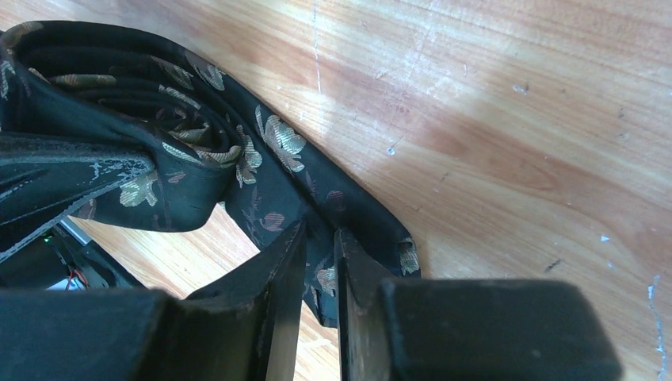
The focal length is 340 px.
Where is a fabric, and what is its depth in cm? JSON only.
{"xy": [104, 85], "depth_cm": 12.8}
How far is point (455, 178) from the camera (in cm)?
11.4
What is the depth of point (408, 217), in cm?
13.1
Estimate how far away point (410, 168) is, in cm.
12.2
